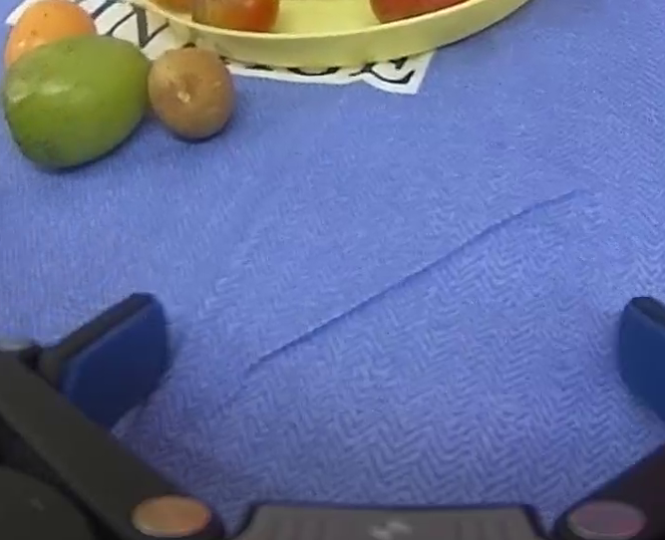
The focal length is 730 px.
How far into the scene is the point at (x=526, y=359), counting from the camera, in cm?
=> roughly 15.4 cm
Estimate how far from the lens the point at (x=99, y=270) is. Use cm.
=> roughly 18.5 cm
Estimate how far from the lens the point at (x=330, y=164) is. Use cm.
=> roughly 20.1 cm
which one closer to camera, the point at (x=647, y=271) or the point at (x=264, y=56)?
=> the point at (x=647, y=271)
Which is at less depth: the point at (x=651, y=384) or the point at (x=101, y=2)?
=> the point at (x=651, y=384)
